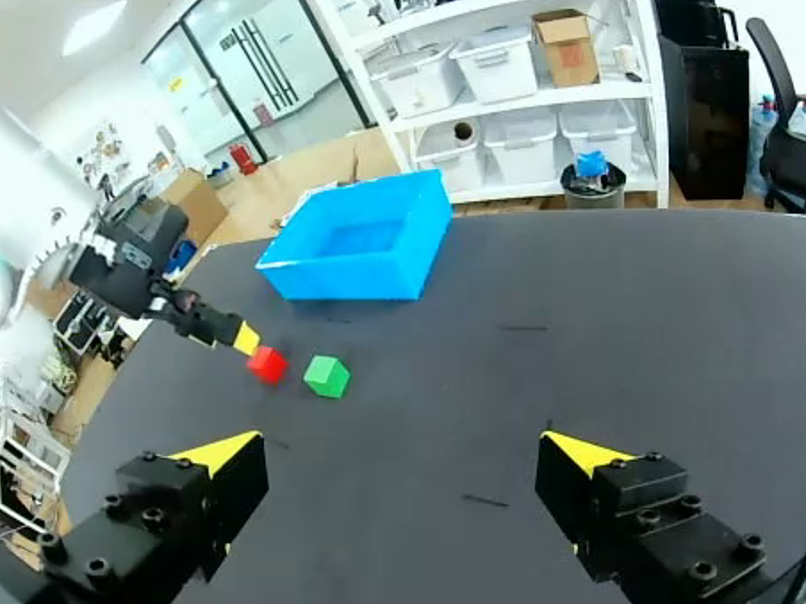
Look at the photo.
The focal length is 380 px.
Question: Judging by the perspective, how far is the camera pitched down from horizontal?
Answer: 41 degrees

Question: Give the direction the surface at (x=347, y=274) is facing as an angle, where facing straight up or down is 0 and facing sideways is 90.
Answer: 89 degrees

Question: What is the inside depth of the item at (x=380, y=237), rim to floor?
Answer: 2.7 inches

